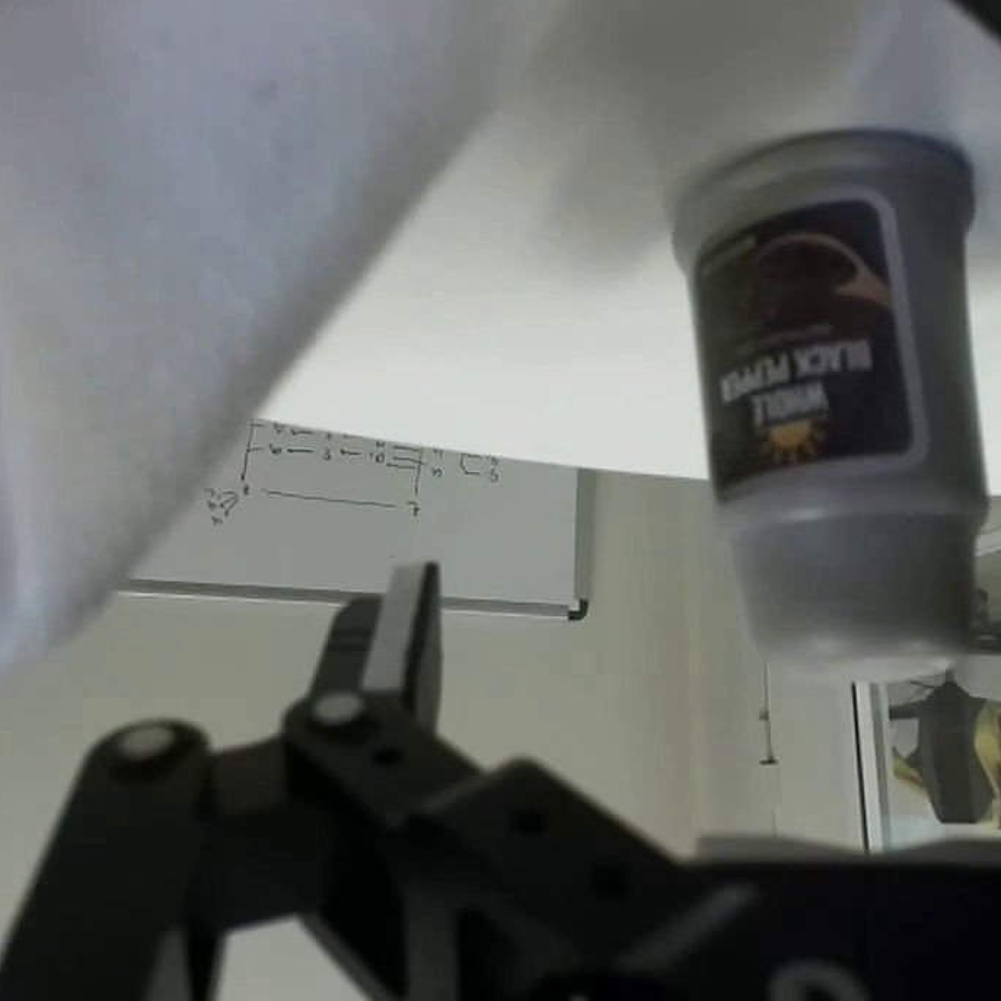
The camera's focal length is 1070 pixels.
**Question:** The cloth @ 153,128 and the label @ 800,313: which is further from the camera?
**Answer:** the label

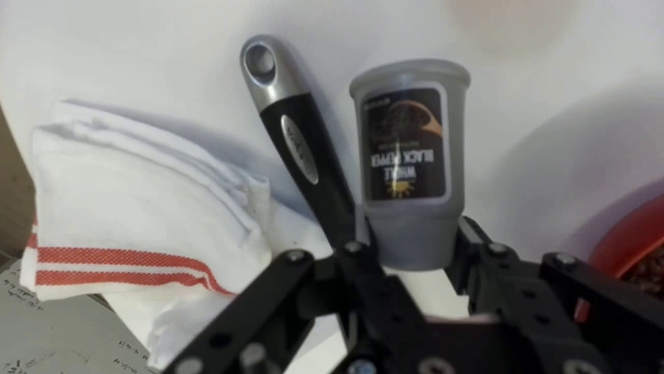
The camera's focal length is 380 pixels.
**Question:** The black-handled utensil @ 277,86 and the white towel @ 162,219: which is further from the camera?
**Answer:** the white towel

